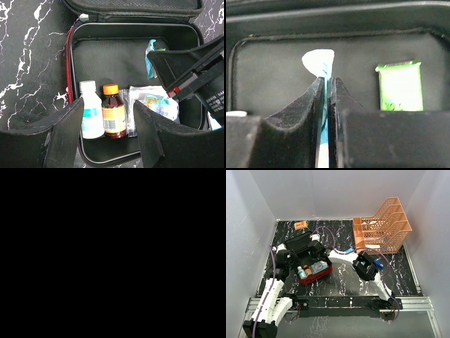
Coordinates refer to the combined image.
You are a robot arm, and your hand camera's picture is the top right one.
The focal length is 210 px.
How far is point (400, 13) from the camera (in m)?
0.128
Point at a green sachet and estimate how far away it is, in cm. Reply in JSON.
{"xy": [399, 86], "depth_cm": 16.4}
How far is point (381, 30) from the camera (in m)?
0.185
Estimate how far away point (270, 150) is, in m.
0.044
